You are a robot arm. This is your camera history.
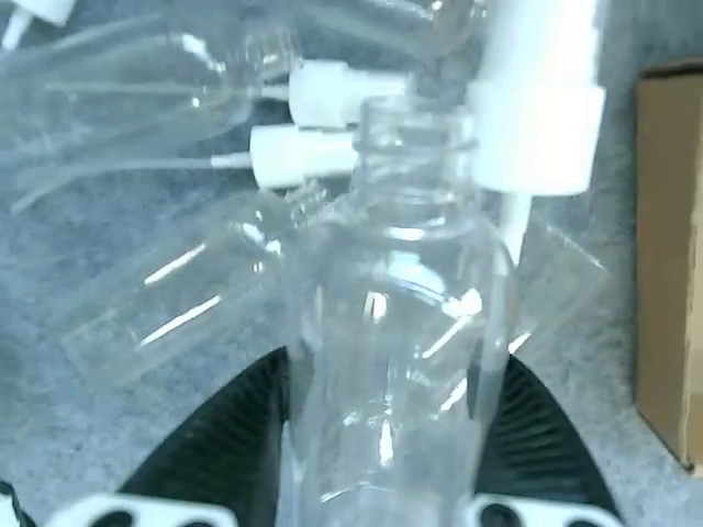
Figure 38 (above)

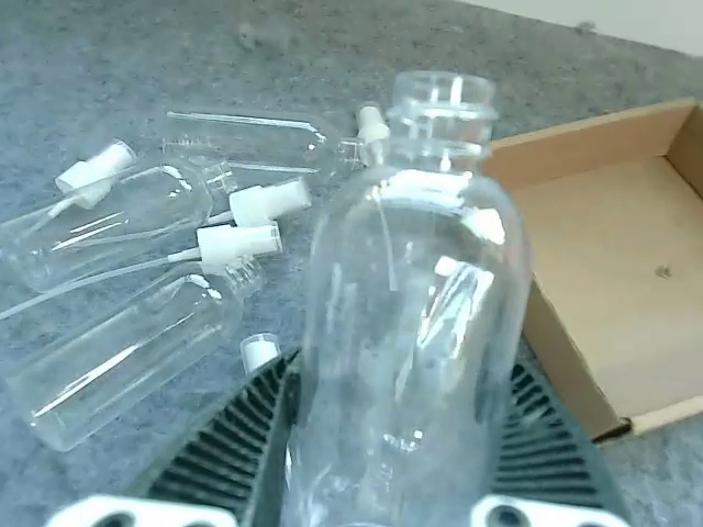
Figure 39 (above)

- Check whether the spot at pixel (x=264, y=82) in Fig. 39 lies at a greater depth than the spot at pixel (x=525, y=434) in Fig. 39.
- yes
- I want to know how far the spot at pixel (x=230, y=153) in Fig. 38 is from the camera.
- 19.3 centimetres
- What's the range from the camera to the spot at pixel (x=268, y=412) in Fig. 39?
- 12.9 centimetres
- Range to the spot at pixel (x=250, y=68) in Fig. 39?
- 35.9 centimetres
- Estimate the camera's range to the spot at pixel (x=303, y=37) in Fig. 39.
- 38.1 centimetres
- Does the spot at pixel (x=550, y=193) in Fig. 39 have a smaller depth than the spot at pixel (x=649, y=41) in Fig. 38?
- no
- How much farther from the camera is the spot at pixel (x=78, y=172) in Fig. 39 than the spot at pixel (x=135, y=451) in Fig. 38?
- 6.2 centimetres
